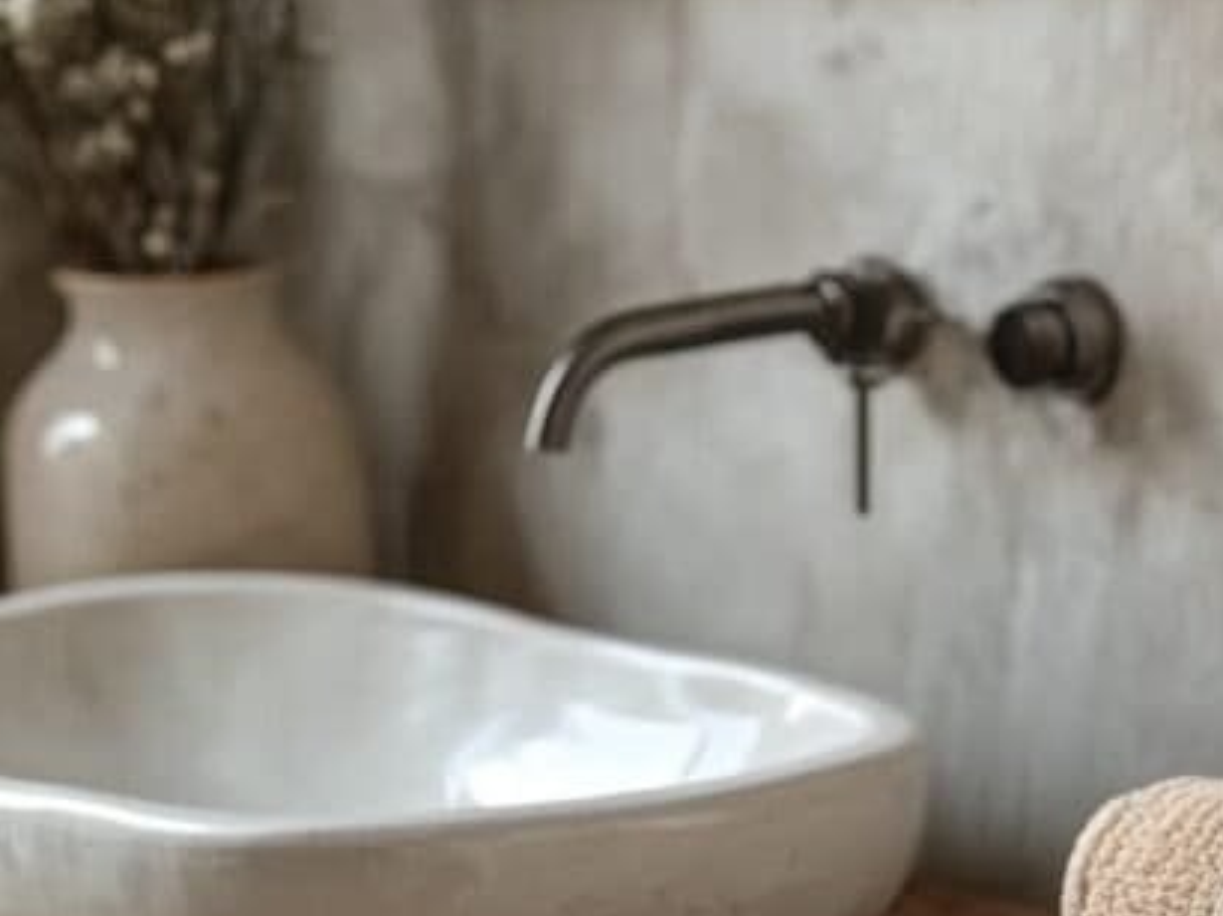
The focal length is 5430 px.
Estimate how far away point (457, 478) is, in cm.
244.4
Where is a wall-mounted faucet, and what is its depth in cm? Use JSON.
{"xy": [848, 332], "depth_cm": 215.2}
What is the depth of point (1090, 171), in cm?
210.0
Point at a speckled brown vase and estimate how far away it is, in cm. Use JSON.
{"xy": [177, 437], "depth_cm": 234.6}
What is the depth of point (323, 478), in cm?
237.4
